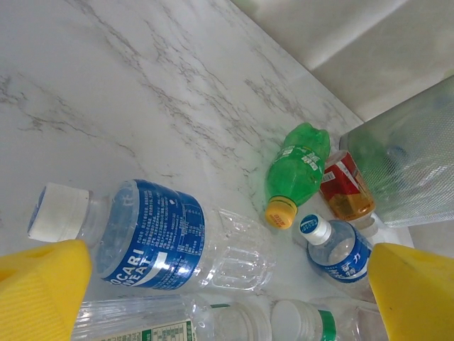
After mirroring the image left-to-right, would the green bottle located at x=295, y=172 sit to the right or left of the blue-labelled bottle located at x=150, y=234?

left

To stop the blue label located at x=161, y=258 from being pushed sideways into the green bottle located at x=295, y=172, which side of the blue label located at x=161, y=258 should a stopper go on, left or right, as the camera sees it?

right

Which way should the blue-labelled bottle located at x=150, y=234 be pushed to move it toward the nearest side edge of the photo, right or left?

left

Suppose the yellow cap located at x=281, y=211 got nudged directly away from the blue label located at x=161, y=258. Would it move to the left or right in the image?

right

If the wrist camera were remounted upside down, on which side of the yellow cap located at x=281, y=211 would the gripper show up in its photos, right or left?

right

